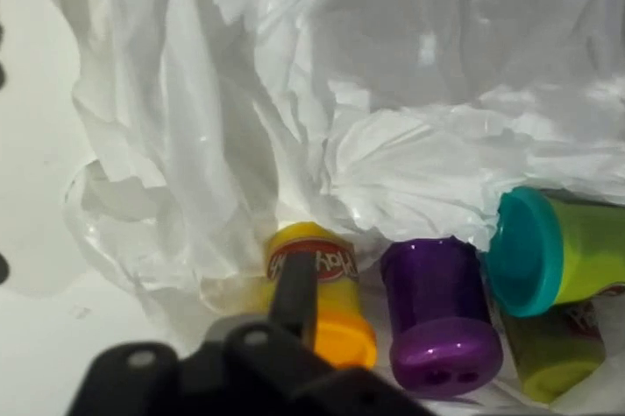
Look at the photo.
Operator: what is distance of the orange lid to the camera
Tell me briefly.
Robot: It's roughly 9.5 inches from the lens.
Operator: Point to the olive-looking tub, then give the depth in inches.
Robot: (555, 365), 10.1 inches
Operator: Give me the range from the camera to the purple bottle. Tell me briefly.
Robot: Around 10.1 inches.
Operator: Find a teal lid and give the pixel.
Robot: (524, 252)
